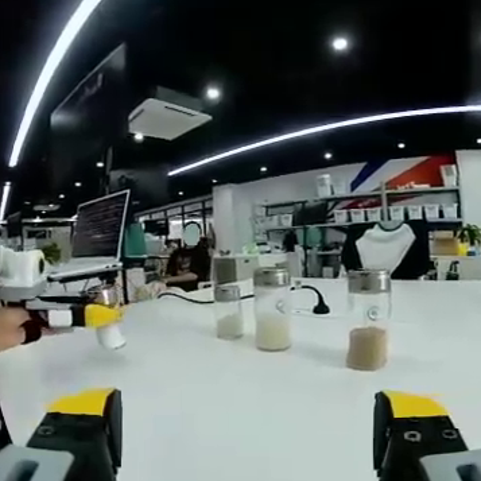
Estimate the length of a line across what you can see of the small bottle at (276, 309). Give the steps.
Physical size: about 5.1 cm
Edges: (255, 310), (290, 309)
Apparent size = sqrt((290 - 255)^2 + (310 - 309)^2) = 35 px
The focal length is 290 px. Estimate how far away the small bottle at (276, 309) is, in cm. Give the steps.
Distance = focal length * physical size / apparent size = 290 * 5.1 / 35 = 42.3 cm
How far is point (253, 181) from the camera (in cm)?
591.4
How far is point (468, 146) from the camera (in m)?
3.47
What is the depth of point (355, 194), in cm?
491.8
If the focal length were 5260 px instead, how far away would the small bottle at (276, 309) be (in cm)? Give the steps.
Distance = focal length * physical size / apparent size = 5260 * 5.1 / 35 = 766.5 cm
